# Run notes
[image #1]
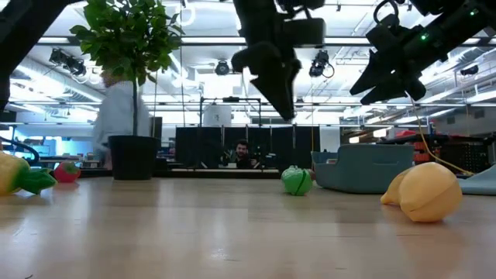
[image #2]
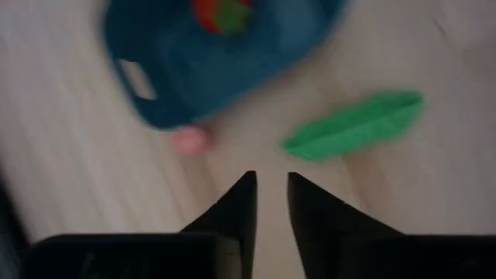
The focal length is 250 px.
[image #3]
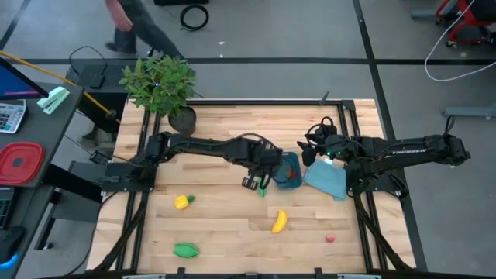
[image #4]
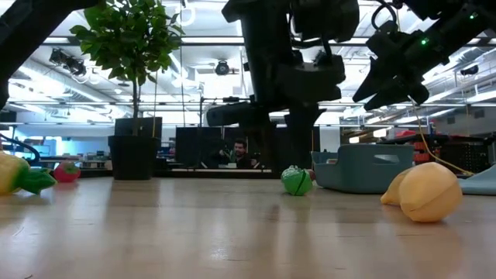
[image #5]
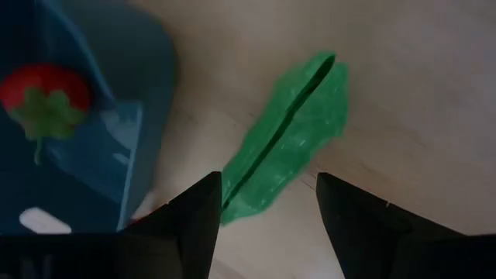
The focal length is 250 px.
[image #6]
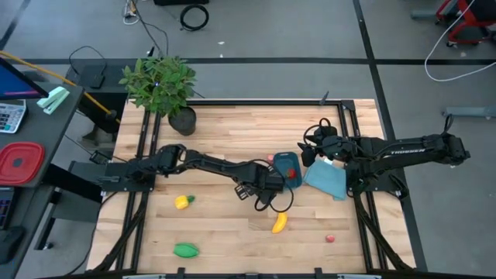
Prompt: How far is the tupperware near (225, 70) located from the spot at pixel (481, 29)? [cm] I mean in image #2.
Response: 18.0

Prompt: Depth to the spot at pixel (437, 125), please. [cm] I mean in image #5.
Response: 10.8

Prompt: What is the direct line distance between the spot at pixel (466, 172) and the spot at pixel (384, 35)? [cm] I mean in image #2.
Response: 11.3

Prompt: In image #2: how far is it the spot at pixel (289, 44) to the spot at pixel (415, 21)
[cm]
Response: 8.8

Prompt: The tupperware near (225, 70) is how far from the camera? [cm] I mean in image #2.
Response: 21.0

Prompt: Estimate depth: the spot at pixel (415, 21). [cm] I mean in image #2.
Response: 17.2

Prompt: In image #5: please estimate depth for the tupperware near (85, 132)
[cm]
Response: 17.3

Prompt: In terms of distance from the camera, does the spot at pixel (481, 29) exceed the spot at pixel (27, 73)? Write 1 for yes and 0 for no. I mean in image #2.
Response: 0

